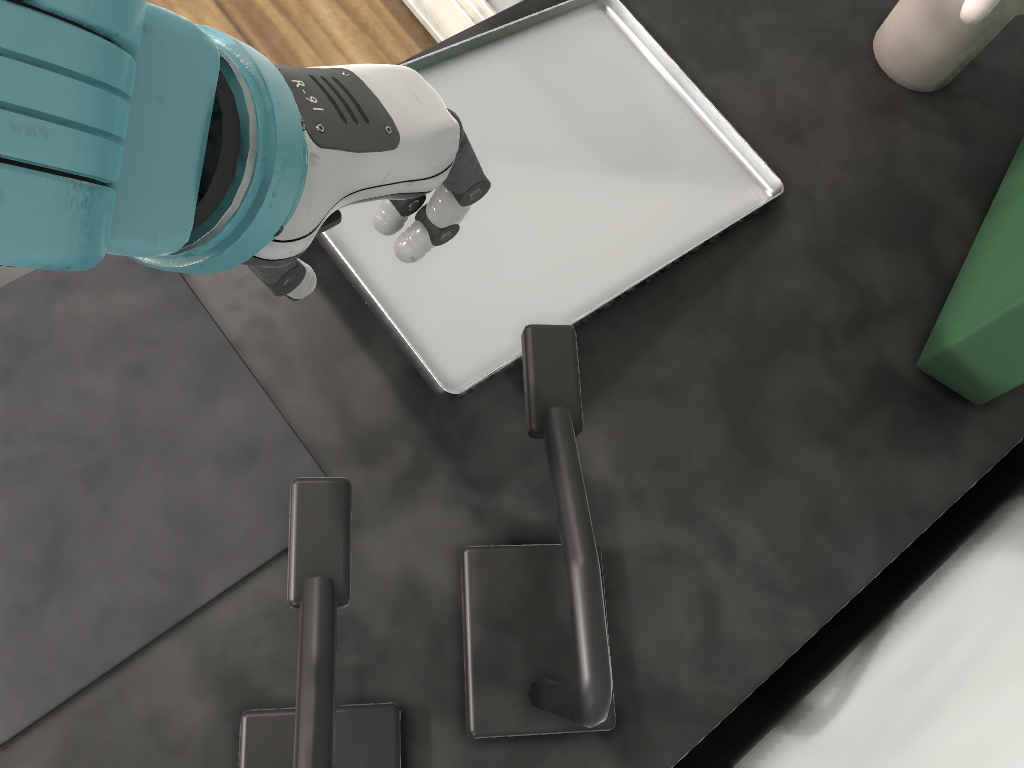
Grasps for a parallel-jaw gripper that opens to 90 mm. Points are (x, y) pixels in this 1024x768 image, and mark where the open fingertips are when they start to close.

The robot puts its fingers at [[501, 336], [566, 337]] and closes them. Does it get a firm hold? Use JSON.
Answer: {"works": false, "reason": "off_balance"}

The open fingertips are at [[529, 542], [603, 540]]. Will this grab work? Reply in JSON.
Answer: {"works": true}

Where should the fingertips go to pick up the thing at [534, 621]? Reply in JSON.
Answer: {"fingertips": [[526, 521], [602, 511]]}

